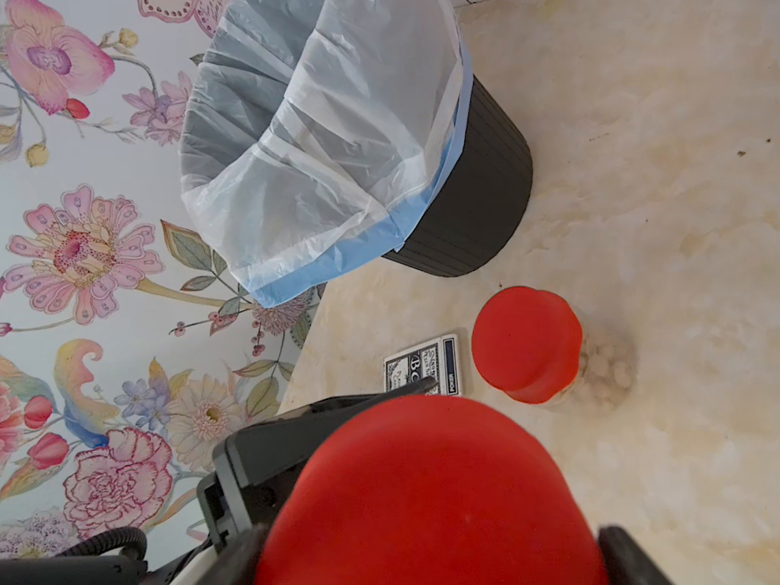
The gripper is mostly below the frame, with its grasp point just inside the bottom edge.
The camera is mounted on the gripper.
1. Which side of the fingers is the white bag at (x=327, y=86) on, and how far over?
6.5 cm left.
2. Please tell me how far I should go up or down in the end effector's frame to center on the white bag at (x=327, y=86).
6.5 cm up.
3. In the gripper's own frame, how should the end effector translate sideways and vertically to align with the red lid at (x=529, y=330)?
6.0 cm right, 6.5 cm down.
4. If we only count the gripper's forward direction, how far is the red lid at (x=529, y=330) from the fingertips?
19.7 cm.
